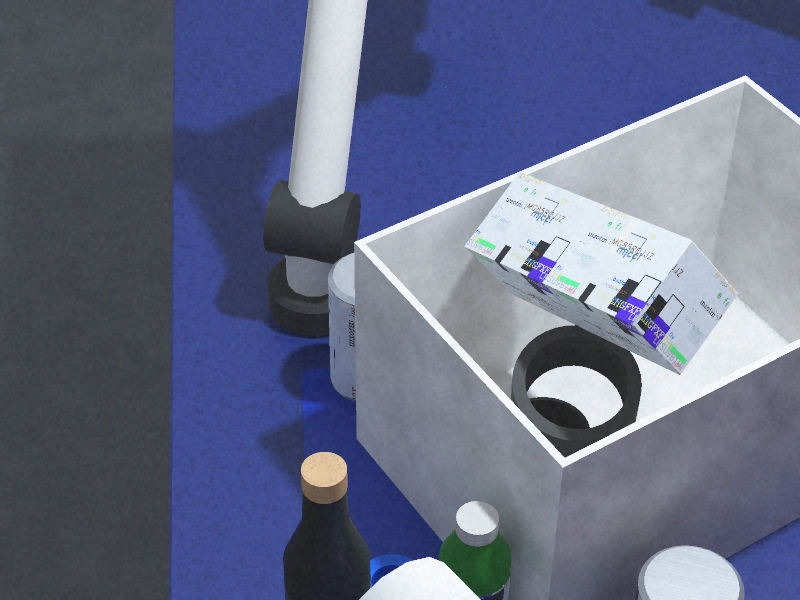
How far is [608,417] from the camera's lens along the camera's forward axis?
5.024 feet

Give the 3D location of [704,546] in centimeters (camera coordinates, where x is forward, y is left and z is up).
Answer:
(139.7, -23.2, -18.8)

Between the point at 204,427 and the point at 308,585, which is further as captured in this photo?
the point at 204,427

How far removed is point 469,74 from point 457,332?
45.8 cm

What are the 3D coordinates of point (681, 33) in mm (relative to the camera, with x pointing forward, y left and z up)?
(1926, -296, 280)

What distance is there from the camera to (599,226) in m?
1.315

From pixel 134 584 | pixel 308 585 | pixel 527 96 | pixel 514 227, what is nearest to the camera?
pixel 308 585

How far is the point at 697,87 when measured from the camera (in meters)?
1.860

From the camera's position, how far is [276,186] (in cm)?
154.6

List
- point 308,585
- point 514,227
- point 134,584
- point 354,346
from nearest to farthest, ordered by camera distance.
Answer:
point 308,585
point 514,227
point 354,346
point 134,584

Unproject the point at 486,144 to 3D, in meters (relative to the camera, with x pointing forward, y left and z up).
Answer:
(1.793, -0.085, 0.152)

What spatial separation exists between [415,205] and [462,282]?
0.282m

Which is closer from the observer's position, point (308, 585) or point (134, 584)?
point (308, 585)

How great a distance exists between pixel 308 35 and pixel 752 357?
47.0 cm

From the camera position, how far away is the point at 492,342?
1531 mm

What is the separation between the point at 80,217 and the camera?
2820mm

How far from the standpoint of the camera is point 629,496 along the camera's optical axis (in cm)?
128.2

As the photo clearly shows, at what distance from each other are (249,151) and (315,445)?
0.386 m

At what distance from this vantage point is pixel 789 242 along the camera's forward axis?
1539 millimetres

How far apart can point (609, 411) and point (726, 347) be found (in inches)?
5.18

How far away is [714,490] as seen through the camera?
1350 millimetres

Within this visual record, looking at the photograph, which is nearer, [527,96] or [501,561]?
[501,561]

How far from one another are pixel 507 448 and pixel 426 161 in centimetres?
55.8
